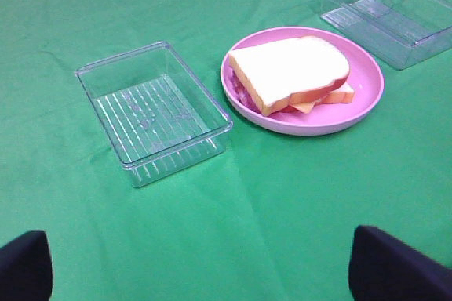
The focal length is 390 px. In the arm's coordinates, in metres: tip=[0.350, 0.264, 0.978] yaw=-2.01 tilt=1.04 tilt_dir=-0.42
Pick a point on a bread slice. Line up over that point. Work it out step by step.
Bread slice: at (293, 70)
Going straight down, the gripper lands: below the picture
Offset right in the picture ≈ 0.121 m
Offset up in the picture ≈ 0.351 m
Picture right, in the arm's axes = (cos(yaw), sin(yaw)) = (cos(-2.01), sin(-2.01)) = (-0.425, -0.905)
Picture up, in the arm's axes = (-sin(yaw), cos(yaw)) = (0.905, -0.425)
Move = offset right × picture right + offset up × picture up = 0.121 × (-0.425, -0.905) + 0.351 × (0.905, -0.425) = (0.266, -0.259) m
New position = tip + move = (0.350, 0.264) + (0.266, -0.259) = (0.616, 0.005) m
Distance to move = √(0.266² + (-0.259)²) = 0.371 m
Lined up already (within 0.02 m)? 0.371 ≥ 0.02, so no
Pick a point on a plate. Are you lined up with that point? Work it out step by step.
Plate: at (327, 119)
Going straight down, the gripper lands: below the picture
Offset right in the picture ≈ 0.160 m
Offset up in the picture ≈ 0.292 m
Picture right, in the arm's axes = (cos(yaw), sin(yaw)) = (cos(-2.01), sin(-2.01)) = (-0.425, -0.905)
Picture up, in the arm's axes = (-sin(yaw), cos(yaw)) = (0.905, -0.425)
Move = offset right × picture right + offset up × picture up = 0.160 × (-0.425, -0.905) + 0.292 × (0.905, -0.425) = (0.196, -0.269) m
New position = tip + move = (0.350, 0.264) + (0.196, -0.269) = (0.546, -0.005) m
Distance to move = √(0.196² + (-0.269)²) = 0.333 m
Lined up (within 0.02 m)? 0.333 ≥ 0.02, so no
